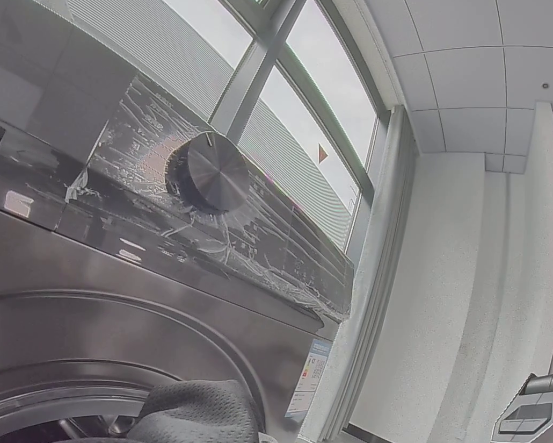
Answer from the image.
Tell me by how much point (205, 215) is farther from the camera than point (130, 271). I need it in millimetres. Format: JSON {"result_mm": 38}
Pick the farther one: point (51, 172) or point (412, 249). Format: JSON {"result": "point (412, 249)"}
how far away is point (412, 388) from the camera in this shot
I need it in millimetres. Format: JSON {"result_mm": 1886}
At what distance from the camera does point (449, 101) appear? I need it in millimetres. Format: JSON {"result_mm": 2196}
Estimate the true distance between point (412, 388) and point (279, 281). I need it in millimetres. Format: JSON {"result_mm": 2333}
Range to point (279, 281)? I need it in millimetres. Format: JSON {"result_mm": 266}
